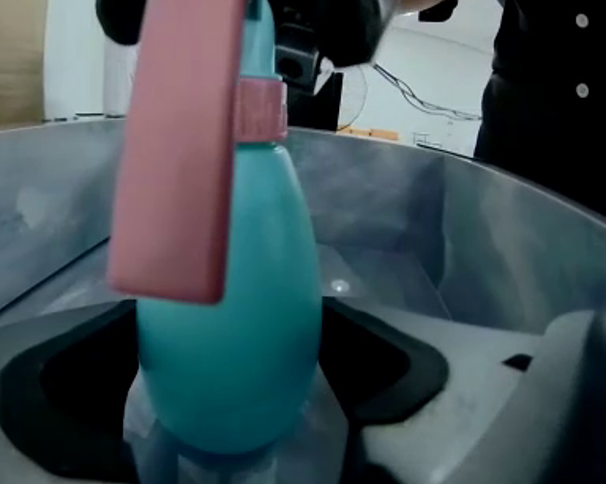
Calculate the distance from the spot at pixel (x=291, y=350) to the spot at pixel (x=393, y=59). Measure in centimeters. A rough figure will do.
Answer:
It comes to 445 centimeters.
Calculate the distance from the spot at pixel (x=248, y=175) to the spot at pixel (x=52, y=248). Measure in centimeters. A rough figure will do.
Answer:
It comes to 22 centimeters.
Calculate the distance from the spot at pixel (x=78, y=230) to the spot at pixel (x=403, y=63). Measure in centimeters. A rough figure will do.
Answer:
It comes to 449 centimeters.
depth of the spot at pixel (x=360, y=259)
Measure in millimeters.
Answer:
The depth is 287 millimeters.
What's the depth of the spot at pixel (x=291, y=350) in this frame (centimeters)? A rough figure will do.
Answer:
It's roughly 7 centimeters from the lens.
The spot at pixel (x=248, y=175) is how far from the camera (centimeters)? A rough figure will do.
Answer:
Depth: 6 centimeters.
